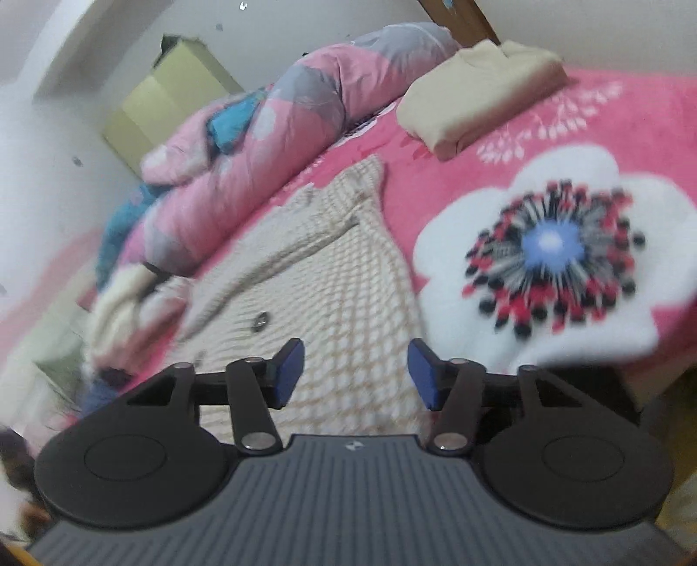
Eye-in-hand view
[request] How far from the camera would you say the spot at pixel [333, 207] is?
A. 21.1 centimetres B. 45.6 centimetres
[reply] B. 45.6 centimetres
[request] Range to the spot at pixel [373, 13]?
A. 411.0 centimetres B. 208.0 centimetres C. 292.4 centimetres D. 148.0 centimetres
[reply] B. 208.0 centimetres
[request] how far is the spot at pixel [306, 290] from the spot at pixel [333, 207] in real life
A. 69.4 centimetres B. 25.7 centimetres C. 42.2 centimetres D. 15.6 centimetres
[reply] D. 15.6 centimetres
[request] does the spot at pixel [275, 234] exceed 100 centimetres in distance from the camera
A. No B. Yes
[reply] A. No
